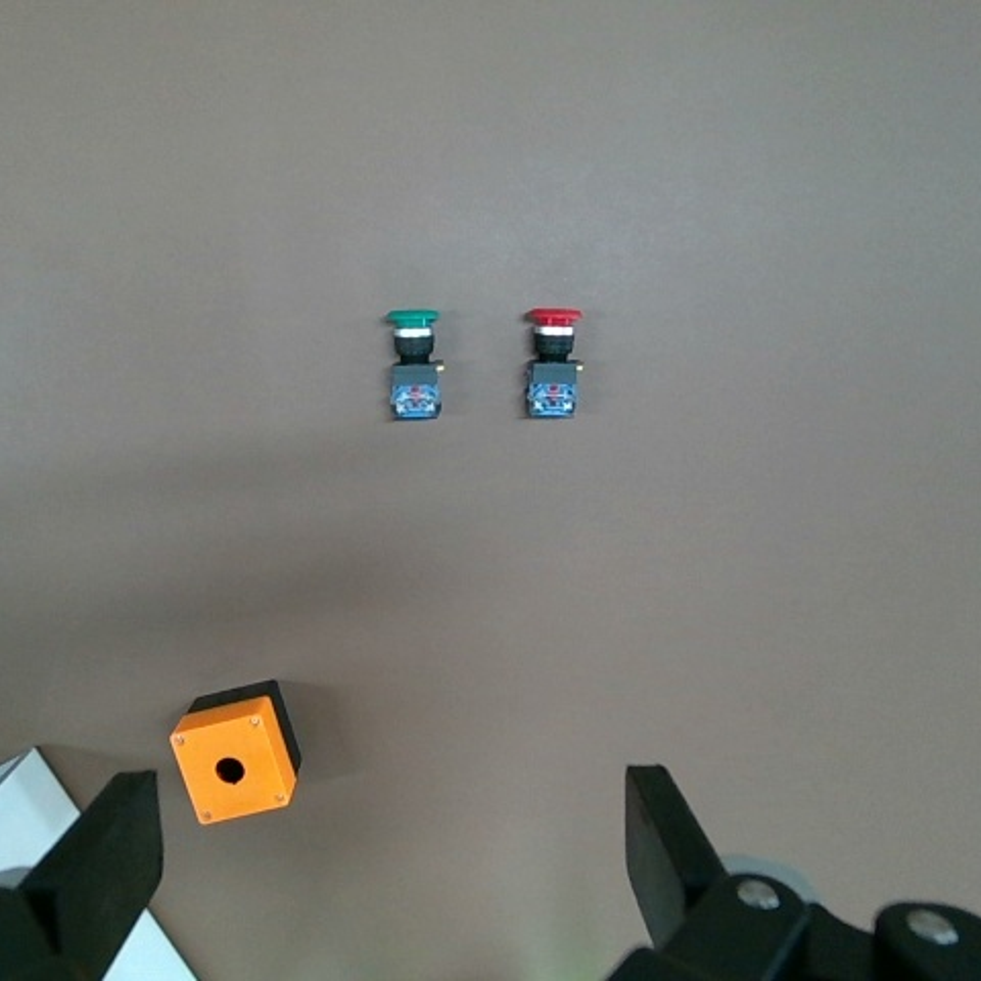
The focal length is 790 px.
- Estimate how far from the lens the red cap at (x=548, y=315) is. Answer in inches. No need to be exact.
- Approximately 22 in.
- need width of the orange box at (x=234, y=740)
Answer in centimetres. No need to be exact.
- Approximately 9 cm.
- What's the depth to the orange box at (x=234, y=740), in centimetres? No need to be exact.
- Approximately 59 cm.
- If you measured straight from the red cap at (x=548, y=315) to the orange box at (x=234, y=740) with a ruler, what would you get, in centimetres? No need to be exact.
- Approximately 39 cm.
